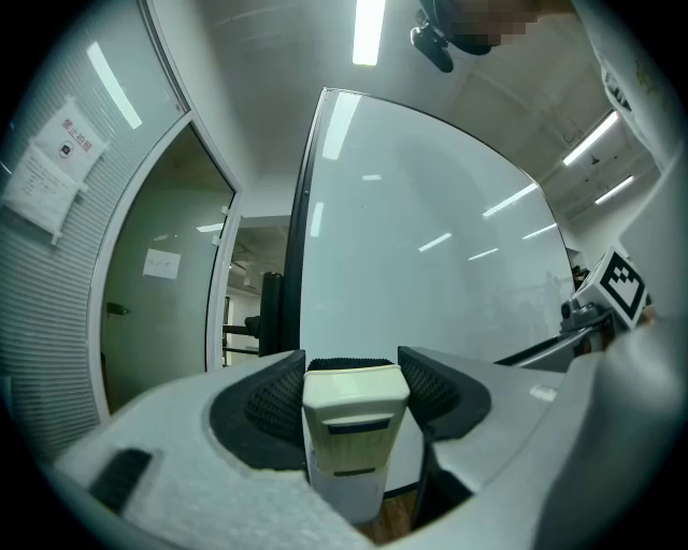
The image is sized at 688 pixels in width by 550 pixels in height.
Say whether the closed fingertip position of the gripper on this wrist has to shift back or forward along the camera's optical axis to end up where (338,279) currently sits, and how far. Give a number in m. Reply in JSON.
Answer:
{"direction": "forward", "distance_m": 0.072}

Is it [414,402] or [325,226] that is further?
[325,226]

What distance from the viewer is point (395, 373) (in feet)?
0.232

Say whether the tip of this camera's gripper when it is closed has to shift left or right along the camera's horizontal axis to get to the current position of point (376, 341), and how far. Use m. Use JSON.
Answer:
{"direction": "right", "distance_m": 0.025}

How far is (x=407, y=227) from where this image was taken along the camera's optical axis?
21.9 cm

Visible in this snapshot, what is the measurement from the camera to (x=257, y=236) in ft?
10.605

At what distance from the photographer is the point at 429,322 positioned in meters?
0.189

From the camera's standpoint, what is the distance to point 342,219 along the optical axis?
202 mm

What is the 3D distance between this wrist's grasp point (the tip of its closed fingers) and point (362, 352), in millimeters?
66

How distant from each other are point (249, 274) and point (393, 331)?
4277 millimetres

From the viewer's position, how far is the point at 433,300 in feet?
0.649

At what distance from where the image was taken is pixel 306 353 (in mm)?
156

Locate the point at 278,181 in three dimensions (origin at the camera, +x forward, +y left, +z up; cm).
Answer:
(166.8, 80.1, 109.2)

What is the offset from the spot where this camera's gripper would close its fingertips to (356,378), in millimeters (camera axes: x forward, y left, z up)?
(-41, 4, 4)

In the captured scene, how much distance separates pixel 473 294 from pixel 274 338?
0.277 m

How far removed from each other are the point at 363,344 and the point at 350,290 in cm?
6.1

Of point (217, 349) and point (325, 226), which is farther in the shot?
point (217, 349)

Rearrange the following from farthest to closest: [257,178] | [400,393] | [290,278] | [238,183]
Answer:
[257,178] → [238,183] → [290,278] → [400,393]

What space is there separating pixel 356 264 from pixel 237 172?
1889 mm

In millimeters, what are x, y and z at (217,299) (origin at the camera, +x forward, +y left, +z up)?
(1188, 1131, -222)

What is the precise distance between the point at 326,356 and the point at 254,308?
4297 millimetres

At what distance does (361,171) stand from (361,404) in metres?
0.280

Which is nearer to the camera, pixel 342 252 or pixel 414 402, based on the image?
pixel 414 402

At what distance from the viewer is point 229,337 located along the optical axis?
113.86 inches

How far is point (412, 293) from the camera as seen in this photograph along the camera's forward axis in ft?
0.637

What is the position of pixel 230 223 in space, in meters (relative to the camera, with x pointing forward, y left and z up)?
(1.372, 1.159, 0.497)

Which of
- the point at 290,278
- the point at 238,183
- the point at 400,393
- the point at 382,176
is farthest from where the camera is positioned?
the point at 238,183
